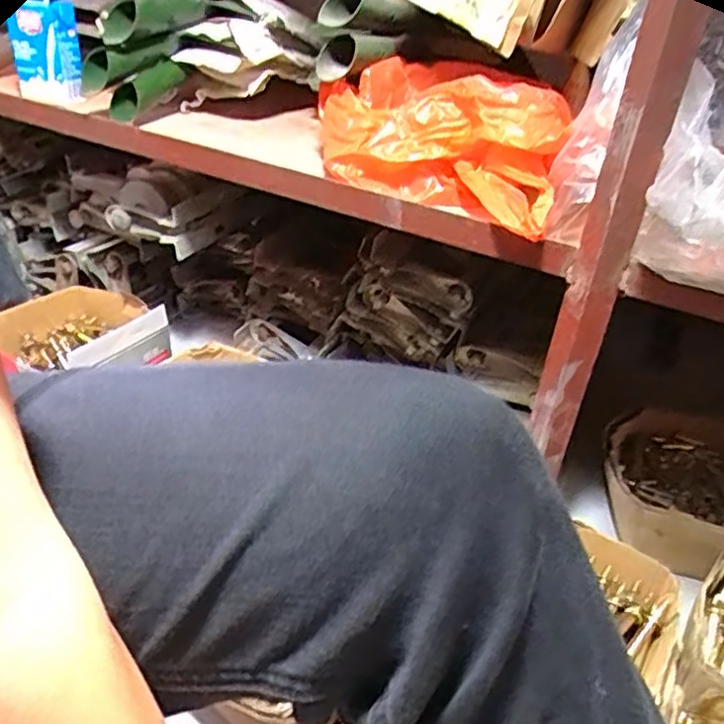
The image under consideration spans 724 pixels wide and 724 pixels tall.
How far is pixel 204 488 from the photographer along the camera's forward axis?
20.9 centimetres

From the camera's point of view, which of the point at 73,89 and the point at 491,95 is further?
the point at 73,89

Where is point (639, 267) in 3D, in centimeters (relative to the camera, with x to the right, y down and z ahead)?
(20.3, -6.9, 48.7)

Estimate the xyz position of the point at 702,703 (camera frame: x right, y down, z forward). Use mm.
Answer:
(252, 253, 493)

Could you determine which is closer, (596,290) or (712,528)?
(596,290)

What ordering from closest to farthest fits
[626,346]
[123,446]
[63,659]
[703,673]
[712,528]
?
[63,659] < [123,446] < [703,673] < [712,528] < [626,346]

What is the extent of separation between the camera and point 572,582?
0.738 ft

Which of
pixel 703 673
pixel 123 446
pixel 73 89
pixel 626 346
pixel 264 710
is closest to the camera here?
pixel 123 446

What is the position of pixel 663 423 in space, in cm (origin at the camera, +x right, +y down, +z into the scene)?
(35.5, 7.3, 78.6)

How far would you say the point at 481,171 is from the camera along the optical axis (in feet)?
1.746

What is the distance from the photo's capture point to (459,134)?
53.5cm

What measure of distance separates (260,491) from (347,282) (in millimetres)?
588

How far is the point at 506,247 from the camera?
1.708 feet

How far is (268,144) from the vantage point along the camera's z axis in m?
0.820

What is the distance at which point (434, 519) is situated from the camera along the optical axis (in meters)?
0.200

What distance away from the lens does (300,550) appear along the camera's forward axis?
201 mm

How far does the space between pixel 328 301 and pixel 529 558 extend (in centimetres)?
60.9

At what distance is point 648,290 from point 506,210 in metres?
0.121

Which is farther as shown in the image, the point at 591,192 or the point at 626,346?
the point at 626,346

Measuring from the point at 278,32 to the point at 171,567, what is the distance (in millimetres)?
626

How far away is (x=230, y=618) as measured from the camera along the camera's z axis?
210 millimetres

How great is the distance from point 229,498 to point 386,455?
50 millimetres

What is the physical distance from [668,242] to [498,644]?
335 mm
